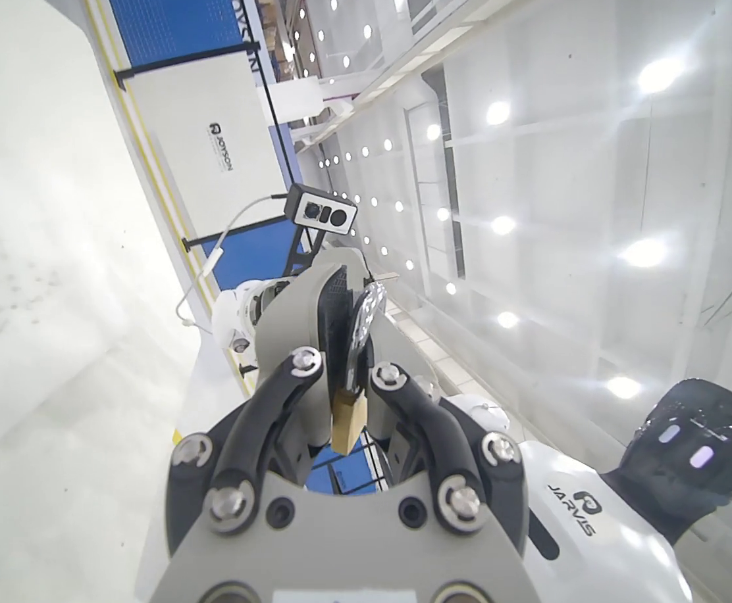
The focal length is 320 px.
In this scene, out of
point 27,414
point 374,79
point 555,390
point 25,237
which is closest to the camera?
point 27,414

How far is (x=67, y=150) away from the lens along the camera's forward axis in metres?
0.338

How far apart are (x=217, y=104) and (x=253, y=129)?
336mm

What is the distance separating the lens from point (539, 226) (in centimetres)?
765.4

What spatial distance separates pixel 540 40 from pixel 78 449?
919.4cm

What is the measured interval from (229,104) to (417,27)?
8.752 m

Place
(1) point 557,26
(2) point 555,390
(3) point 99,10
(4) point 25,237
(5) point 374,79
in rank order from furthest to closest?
(5) point 374,79
(2) point 555,390
(1) point 557,26
(3) point 99,10
(4) point 25,237

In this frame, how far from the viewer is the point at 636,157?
5.711 metres

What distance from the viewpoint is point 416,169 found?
10233mm

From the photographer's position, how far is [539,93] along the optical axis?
679.3 centimetres

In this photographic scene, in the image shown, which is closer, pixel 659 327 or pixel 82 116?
pixel 82 116

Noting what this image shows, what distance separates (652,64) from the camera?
16.298 feet

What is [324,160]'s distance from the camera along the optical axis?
12.688 m

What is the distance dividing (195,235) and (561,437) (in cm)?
982.8

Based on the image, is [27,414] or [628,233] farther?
[628,233]

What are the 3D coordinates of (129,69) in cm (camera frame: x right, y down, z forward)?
(-186.4, -183.1, 223.9)

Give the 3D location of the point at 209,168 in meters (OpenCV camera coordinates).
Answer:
(-1.397, -1.189, 2.693)

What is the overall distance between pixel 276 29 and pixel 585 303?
44.800ft

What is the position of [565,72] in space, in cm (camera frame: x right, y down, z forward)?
(412.3, -472.6, 622.2)

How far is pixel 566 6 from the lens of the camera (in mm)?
5602

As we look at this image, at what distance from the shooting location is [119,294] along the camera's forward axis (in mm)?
387

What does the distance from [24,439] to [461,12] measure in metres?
9.172

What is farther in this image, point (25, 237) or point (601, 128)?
point (601, 128)
